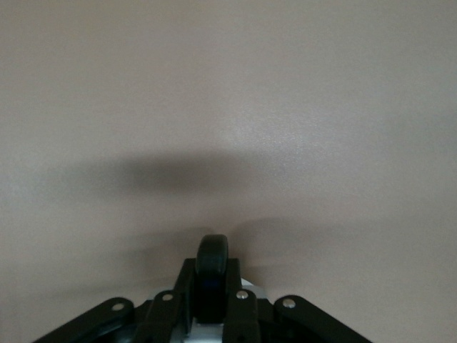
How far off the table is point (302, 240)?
~0.000 meters
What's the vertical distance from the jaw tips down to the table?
~0.043 meters
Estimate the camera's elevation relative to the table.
~0.204 meters
